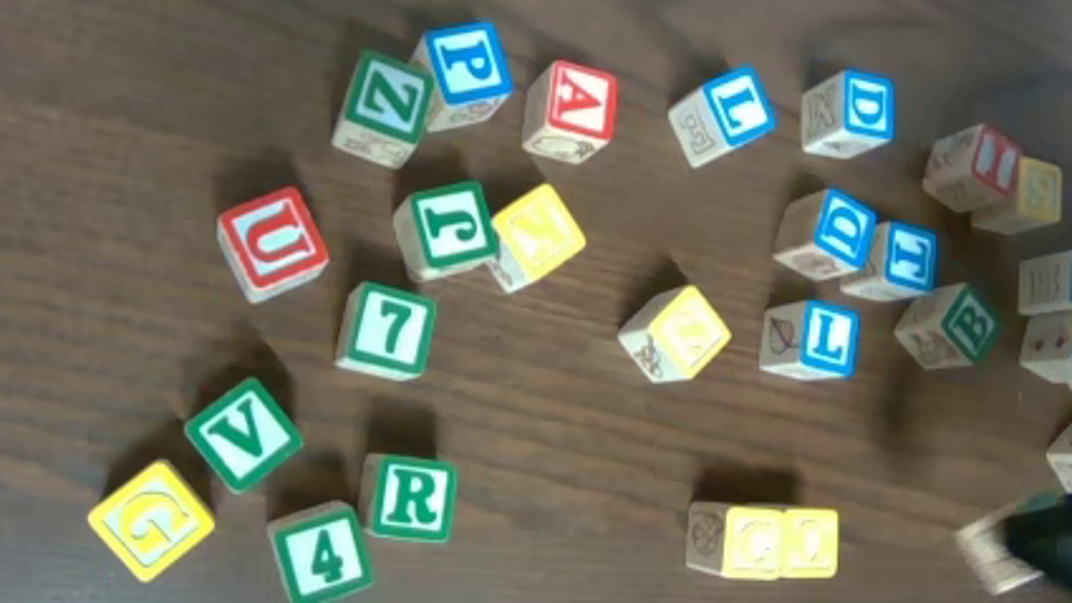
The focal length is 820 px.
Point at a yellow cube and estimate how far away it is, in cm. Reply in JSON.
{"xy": [533, 225], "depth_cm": 32.6}
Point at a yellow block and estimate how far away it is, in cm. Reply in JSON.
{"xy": [689, 331], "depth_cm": 34.8}
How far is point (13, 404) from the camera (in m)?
0.289
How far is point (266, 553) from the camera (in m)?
0.315
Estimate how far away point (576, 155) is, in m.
0.358
